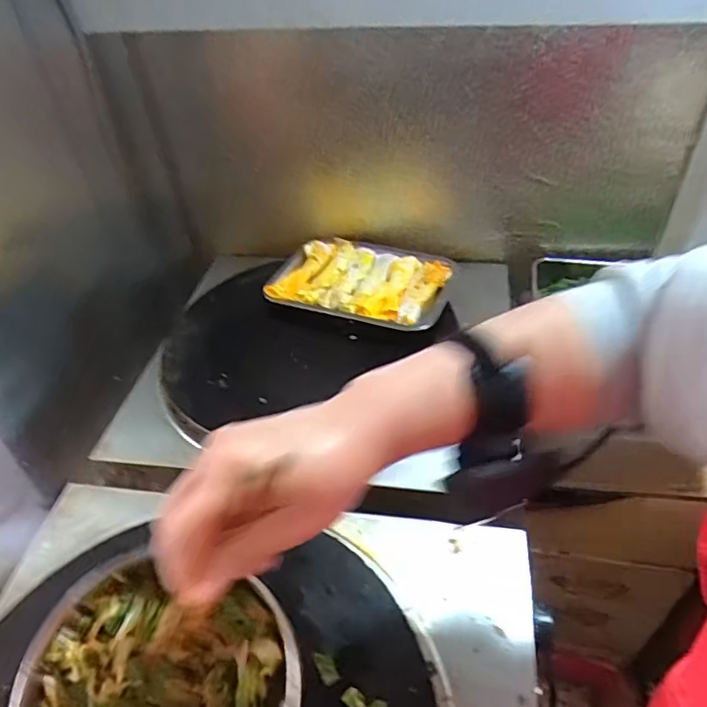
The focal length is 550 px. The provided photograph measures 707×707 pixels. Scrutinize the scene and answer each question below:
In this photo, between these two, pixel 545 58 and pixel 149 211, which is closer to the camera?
pixel 545 58

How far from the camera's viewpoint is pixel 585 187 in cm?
76.9

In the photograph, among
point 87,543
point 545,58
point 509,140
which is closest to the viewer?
point 87,543

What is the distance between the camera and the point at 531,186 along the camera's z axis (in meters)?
0.778

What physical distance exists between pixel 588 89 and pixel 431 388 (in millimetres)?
574

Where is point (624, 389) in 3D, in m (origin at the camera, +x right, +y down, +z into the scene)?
(0.150, 0.020, 0.303)

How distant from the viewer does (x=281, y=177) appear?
2.827ft

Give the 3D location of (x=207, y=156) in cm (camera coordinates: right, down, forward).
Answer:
(-23.3, -31.4, 87.2)

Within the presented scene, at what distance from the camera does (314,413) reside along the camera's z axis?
294mm

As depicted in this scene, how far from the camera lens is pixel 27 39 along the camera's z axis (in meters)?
0.662

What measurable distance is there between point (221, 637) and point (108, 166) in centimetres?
67.6

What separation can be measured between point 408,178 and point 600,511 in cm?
54.0

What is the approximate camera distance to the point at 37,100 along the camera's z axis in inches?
28.23

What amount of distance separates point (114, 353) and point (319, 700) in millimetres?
559

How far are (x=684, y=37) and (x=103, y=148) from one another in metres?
0.758

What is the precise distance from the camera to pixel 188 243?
0.910 metres

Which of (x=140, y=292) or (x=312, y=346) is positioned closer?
(x=312, y=346)

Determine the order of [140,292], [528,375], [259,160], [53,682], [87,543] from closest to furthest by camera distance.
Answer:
[528,375], [53,682], [87,543], [259,160], [140,292]

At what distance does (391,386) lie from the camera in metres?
0.301

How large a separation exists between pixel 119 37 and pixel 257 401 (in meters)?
0.514

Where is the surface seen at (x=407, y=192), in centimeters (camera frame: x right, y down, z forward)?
(8.1, -24.2, 82.4)

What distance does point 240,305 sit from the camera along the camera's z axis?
753 mm

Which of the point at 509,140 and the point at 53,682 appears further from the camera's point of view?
the point at 509,140
